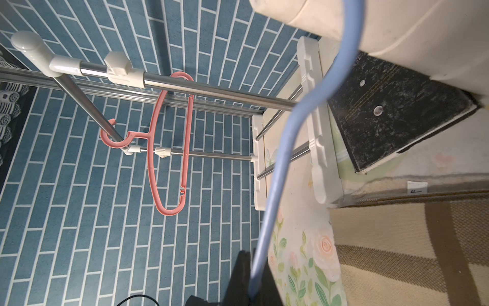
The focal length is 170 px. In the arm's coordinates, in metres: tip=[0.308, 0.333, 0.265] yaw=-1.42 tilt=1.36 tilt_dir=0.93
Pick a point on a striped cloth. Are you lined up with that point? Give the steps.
Striped cloth: at (413, 250)
Where the gripper would land, going straight down: (487, 243)
Gap right in the picture: about -0.061 m
Gap up in the picture: about -0.015 m
Picture right, in the arm's axes = (cos(yaw), sin(yaw)) = (cos(-1.42), sin(-1.42)) = (0.150, -0.989)
Picture up, in the arm's axes = (-sin(yaw), cos(yaw)) = (0.989, 0.150)
Move = gap right * picture right + gap up * picture up = -0.061 * (0.150, -0.989) + (-0.015) * (0.989, 0.150) = (-0.024, 0.058) m
Goal = tip + move = (0.308, 0.333) + (-0.024, 0.058) = (0.284, 0.391) m
Distance to move = sqrt((-0.024)^2 + 0.058^2) = 0.063 m
Lined up (within 0.02 m)? 0.063 >= 0.02, so no
